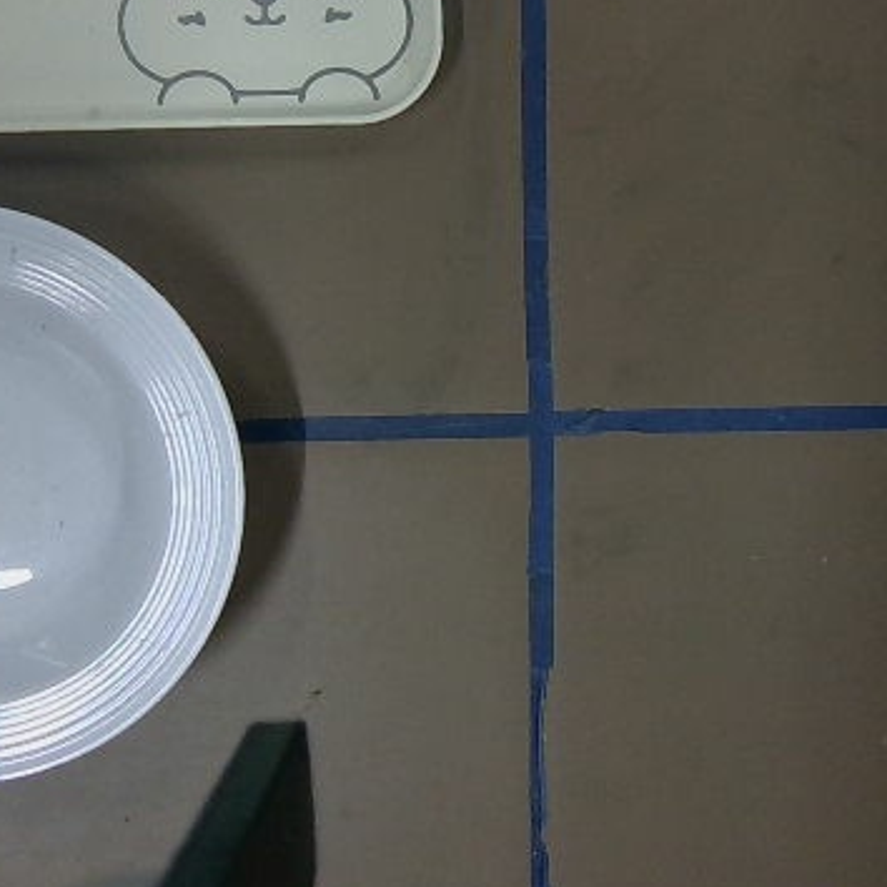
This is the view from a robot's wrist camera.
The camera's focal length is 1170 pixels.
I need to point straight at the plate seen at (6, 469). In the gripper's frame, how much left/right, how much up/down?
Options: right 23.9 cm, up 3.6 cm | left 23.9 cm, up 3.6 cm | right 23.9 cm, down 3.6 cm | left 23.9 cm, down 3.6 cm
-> left 23.9 cm, down 3.6 cm
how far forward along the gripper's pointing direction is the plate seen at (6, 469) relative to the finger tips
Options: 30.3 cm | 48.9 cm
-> 30.3 cm
